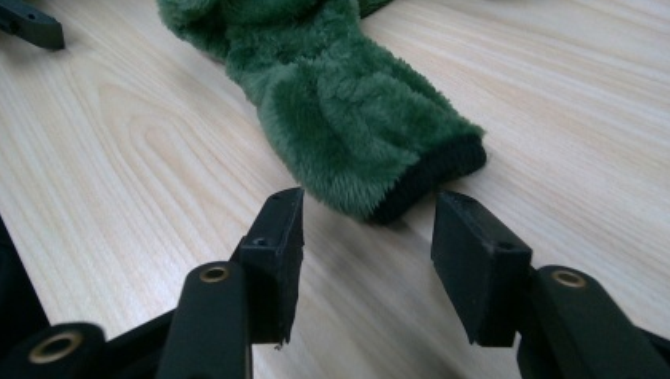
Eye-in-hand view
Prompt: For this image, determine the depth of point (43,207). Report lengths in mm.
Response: approx. 153 mm

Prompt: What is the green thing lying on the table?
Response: Fluffy fabric, like a sleeve

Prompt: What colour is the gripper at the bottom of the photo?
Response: Black

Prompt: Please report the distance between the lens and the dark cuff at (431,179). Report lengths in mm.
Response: approx. 99 mm

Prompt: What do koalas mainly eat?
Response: Koalas mainly eat eucalyptus leaves.

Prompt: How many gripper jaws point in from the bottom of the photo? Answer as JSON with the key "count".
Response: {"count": 2}

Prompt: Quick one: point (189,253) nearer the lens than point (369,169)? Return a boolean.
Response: false

